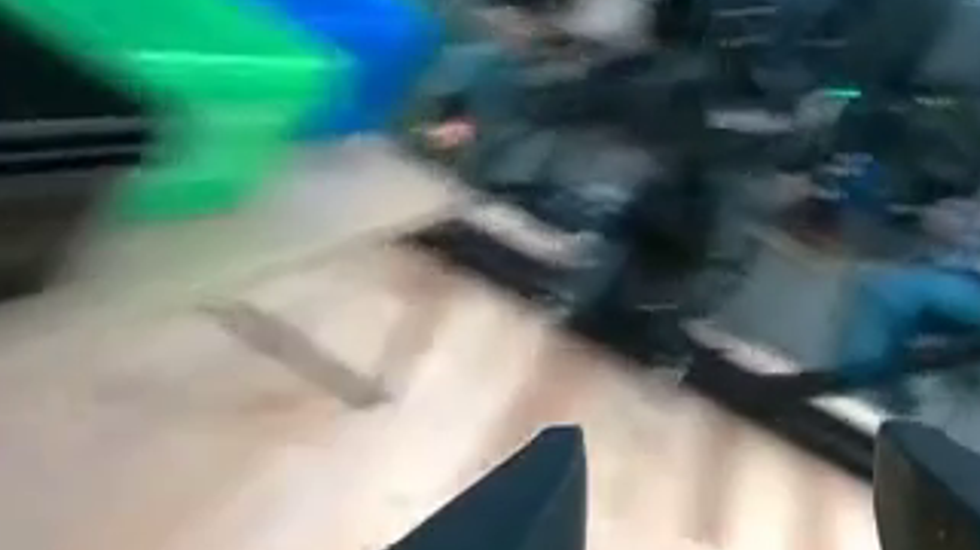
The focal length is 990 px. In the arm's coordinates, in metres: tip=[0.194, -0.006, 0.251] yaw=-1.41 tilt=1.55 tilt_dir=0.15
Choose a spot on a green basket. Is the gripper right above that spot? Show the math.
Green basket: at (129, 7)
Going straight down, the gripper lands: below the picture
Offset right in the picture ~ -0.207 m
Offset up in the picture ~ 0.324 m
Picture right, in the arm's axes = (cos(yaw), sin(yaw)) = (cos(-1.41), sin(-1.41)) = (0.160, -0.987)
Picture up, in the arm's axes = (-sin(yaw), cos(yaw)) = (0.987, 0.160)
Move = offset right * picture right + offset up * picture up = -0.207 * (0.160, -0.987) + 0.324 * (0.987, 0.160) = (0.287, 0.256) m
New position = tip + move = (0.194, -0.006) + (0.287, 0.256) = (0.481, 0.250) m
Length of the move = sqrt(0.287**2 + 0.256**2) = 0.385 m
Lined up (within 0.02 m)? 0.385 >= 0.02, so no
